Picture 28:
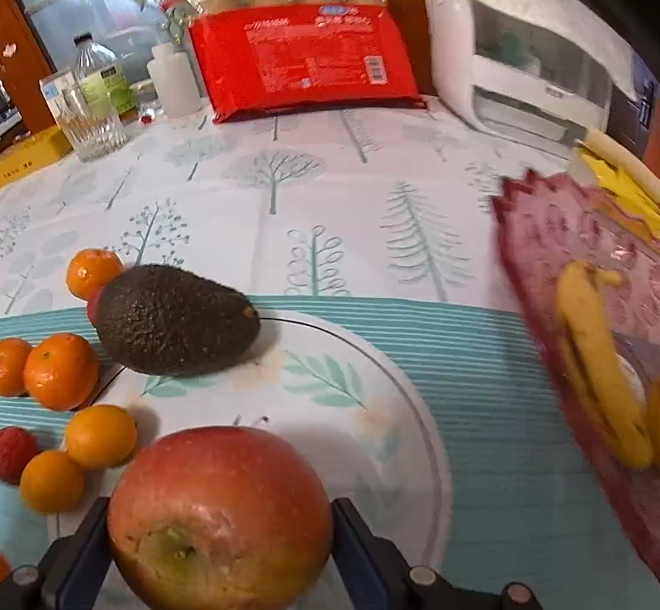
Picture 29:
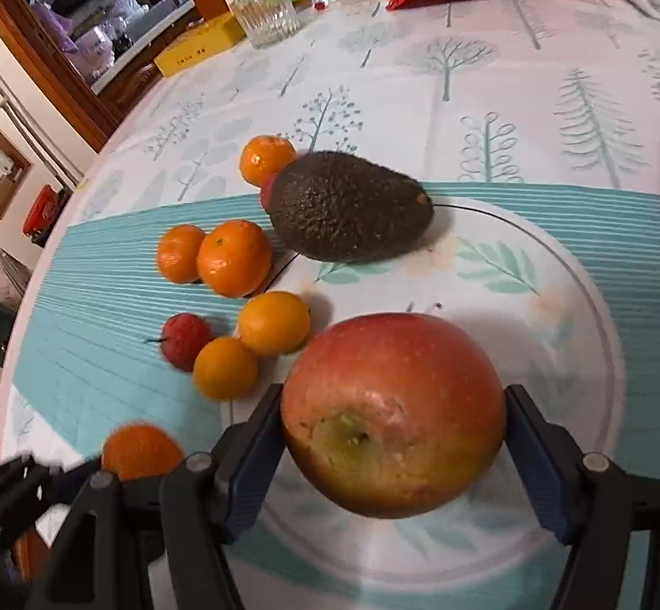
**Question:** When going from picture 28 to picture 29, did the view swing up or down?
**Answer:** down

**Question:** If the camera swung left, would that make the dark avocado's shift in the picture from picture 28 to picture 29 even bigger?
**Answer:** yes

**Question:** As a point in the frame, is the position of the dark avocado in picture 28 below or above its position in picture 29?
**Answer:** below

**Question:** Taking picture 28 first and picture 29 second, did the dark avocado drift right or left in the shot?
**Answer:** right

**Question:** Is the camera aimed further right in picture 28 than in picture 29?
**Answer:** yes

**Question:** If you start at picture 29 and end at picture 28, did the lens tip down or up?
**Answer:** up

